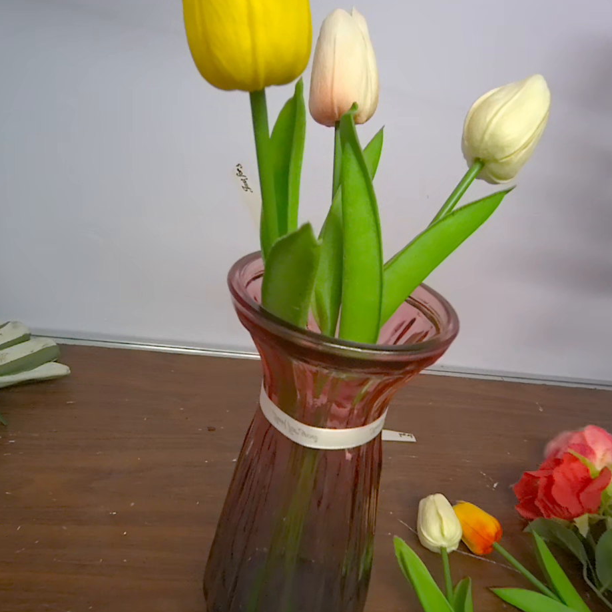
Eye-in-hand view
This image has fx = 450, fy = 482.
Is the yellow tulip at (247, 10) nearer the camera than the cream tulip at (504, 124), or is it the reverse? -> Between the cream tulip at (504, 124) and the yellow tulip at (247, 10), the nearer to the camera turns out to be the yellow tulip.
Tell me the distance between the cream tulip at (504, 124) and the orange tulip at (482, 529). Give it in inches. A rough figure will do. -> The direct distance between the cream tulip at (504, 124) and the orange tulip at (482, 529) works out to 11 in.
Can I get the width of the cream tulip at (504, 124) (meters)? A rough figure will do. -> From the image, the width of the cream tulip at (504, 124) is estimated at 0.03 m.
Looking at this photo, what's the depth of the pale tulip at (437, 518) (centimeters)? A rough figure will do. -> The depth of the pale tulip at (437, 518) is 37 cm.
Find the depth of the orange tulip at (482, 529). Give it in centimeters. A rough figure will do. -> Seen from the camera, the orange tulip at (482, 529) lies at a depth of 37 cm.
